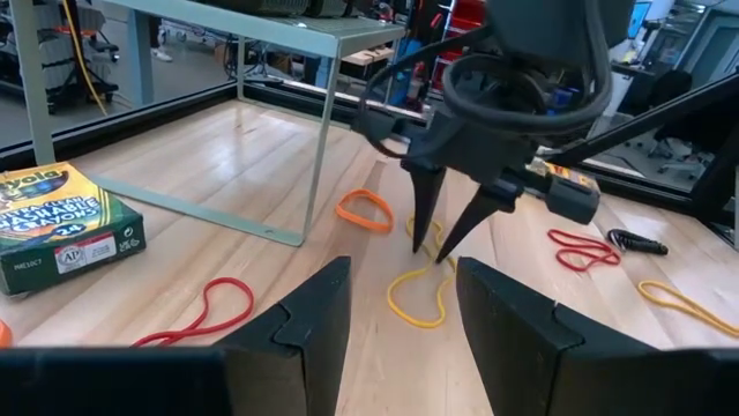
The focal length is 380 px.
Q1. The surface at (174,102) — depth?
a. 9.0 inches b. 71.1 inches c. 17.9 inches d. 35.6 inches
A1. c

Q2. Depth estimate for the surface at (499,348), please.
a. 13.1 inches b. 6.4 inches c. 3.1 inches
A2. c

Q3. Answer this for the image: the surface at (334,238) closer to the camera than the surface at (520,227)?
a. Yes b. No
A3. a

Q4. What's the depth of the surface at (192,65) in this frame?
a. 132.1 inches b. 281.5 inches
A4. a

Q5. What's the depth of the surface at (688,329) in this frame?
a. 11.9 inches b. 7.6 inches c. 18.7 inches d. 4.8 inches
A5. a

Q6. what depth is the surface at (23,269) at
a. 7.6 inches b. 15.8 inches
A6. a

